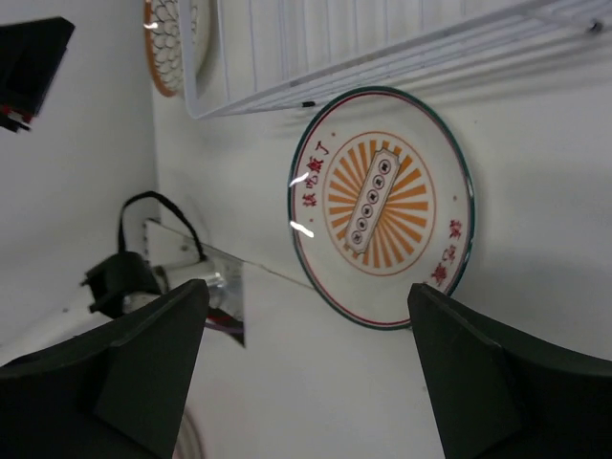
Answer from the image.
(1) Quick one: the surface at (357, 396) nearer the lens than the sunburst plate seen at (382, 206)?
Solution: no
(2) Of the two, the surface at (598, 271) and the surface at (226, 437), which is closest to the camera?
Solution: surface at (598, 271)
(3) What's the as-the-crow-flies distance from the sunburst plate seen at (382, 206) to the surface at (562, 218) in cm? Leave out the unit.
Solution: 13.3
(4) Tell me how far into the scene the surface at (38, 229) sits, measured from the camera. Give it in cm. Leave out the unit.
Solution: 71.7
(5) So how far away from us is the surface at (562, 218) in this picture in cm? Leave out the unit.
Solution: 22.0
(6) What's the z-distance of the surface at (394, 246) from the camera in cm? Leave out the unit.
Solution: 31.5
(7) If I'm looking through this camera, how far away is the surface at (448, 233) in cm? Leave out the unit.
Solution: 27.6
